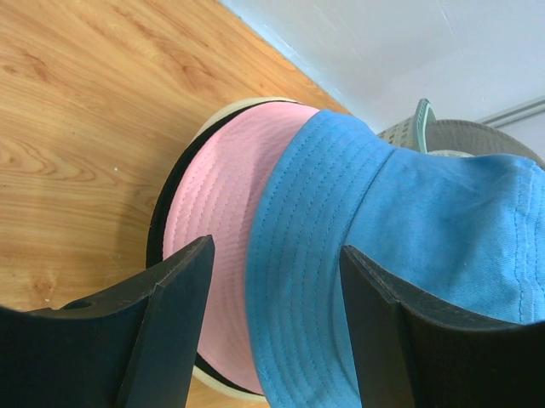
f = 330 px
Question: Work out how far left or right the pink hat at (220, 189) is from the claw. (in centimeters) Format: JSON Use signs: + is left.
Answer: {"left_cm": 3.5}

Question: Work out how far left or right the blue hat at (453, 224) is from the claw. (in centimeters) Format: JSON Use signs: + is left.
Answer: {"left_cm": -8.6}

Question: Still short of the pink hat at (220, 189) after the jaws advance 4 centimetres straight ahead? Format: JSON
Answer: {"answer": true}

Question: From the tips of the fingers, how far forward along the approach axis is the blue hat at (453, 224) in centimeters? Format: JSON
Answer: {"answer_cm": 1.7}

